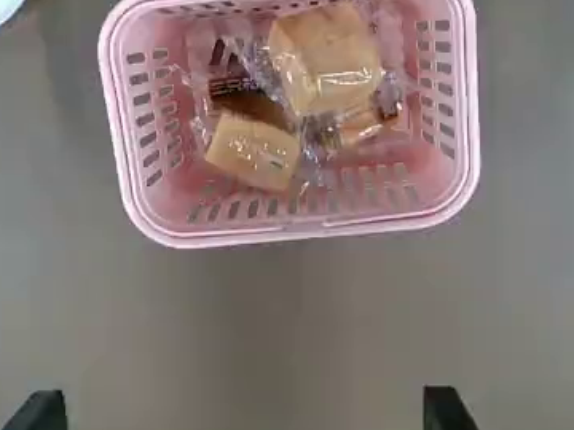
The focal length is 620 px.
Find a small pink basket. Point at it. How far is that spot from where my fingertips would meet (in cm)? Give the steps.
Where the fingertips would meet: at (250, 392), depth ≈ 15.6 cm
Small pink basket: at (177, 198), depth ≈ 55.3 cm
Ahead = object depth - fingertip depth = 55.3 - 15.6 = 39.7 cm
Right of the fingertips ≈ -8.7 cm
Down from the fingertips ≈ -3.5 cm
Straight-line distance = √(ahead² + right² + down²) = √(39.7² + (-8.7)² + (-3.5)²) = 40.8 cm
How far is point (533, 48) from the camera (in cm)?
58.4
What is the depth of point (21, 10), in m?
0.603
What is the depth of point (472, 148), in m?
0.461
